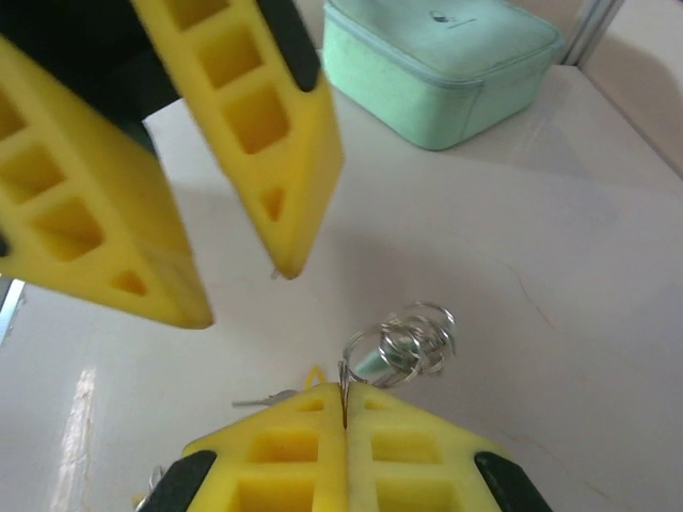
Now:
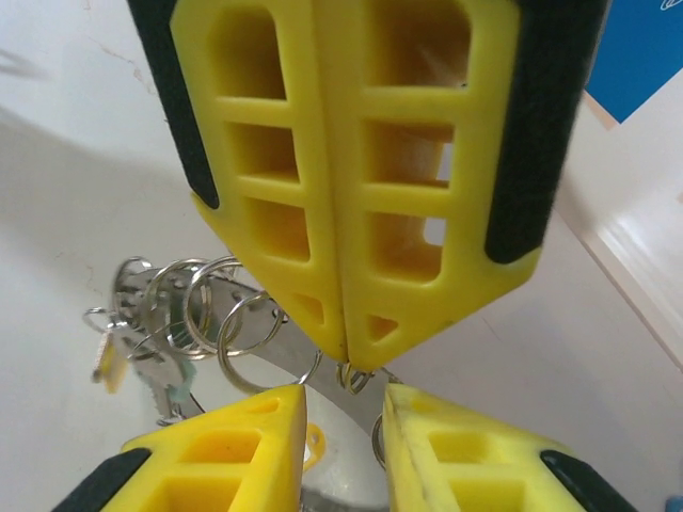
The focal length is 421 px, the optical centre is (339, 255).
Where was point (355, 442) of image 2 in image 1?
hidden
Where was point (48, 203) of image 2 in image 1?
hidden
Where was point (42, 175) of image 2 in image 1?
hidden
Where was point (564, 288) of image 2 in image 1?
[670, 273]
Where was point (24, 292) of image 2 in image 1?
hidden
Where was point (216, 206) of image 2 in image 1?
moved
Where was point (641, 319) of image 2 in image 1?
out of view
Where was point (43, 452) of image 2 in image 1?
[127, 394]
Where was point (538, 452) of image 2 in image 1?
on the gripper
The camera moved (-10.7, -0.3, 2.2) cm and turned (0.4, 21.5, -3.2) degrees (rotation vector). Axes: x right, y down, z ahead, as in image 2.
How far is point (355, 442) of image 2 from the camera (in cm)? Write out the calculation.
In image 1: hidden, so can't triangulate
Estimated depth ≈ 25.2 cm
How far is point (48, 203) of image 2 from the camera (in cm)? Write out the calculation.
In image 1: hidden, so can't triangulate
Estimated depth ≈ 25.8 cm
